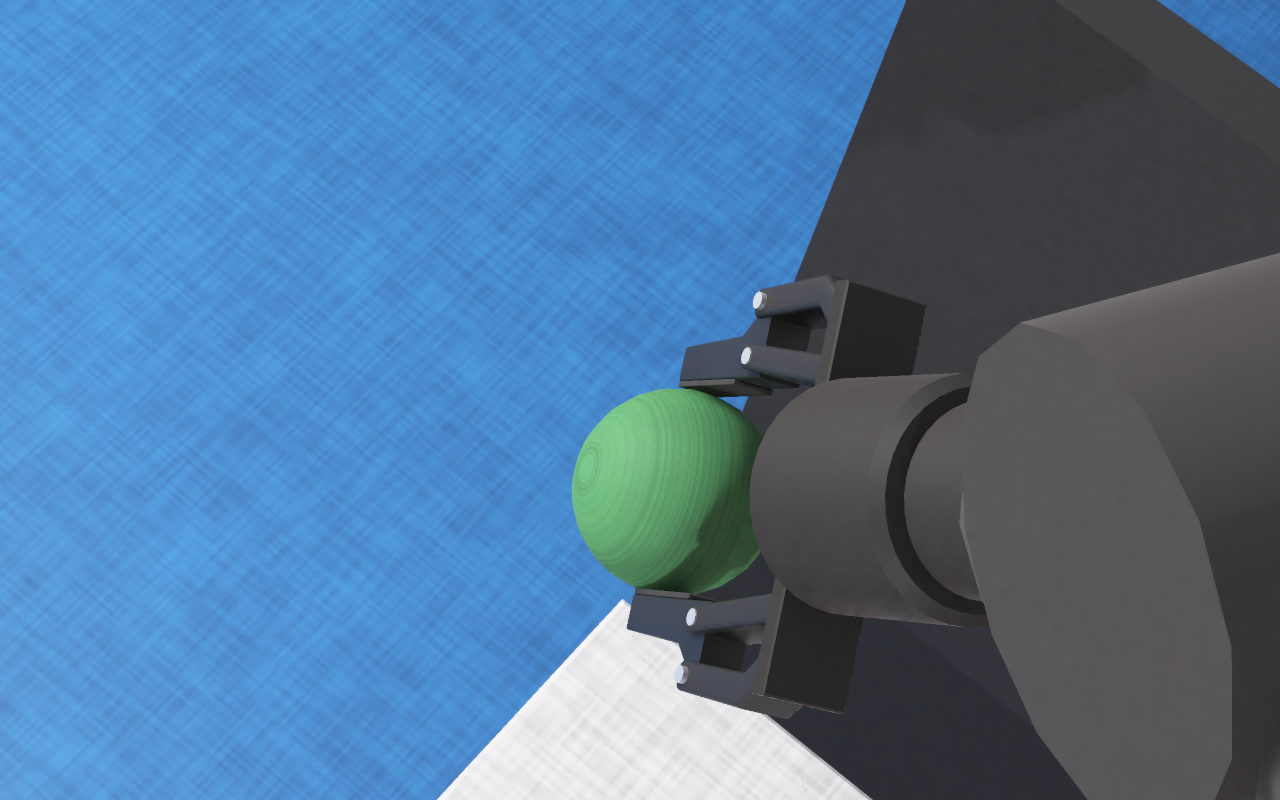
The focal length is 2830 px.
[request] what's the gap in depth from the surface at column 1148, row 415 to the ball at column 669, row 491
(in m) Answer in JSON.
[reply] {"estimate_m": 0.263}
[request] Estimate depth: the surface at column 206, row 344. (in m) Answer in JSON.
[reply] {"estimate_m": 1.742}
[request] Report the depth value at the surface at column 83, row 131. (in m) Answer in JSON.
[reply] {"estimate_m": 1.802}
